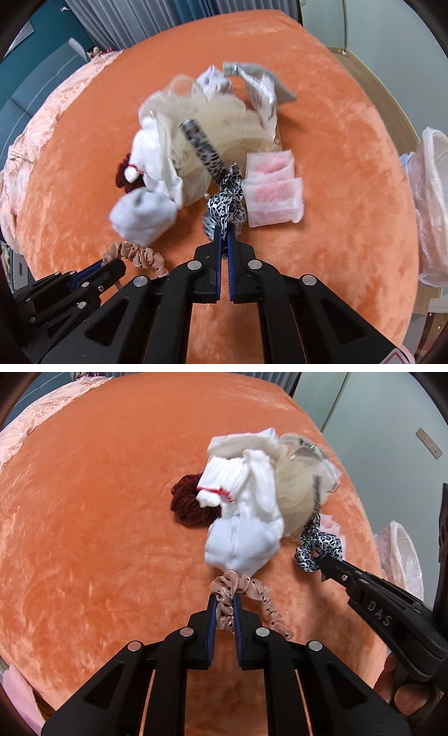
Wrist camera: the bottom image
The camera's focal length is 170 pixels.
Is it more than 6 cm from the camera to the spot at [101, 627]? yep
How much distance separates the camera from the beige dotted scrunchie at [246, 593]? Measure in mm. around 131 mm
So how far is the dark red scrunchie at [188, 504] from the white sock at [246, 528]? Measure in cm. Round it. around 7 cm
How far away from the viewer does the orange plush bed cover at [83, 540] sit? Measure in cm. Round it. around 16 cm
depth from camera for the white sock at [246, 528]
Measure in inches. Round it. around 5 in
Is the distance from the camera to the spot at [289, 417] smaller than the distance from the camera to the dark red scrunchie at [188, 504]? nope
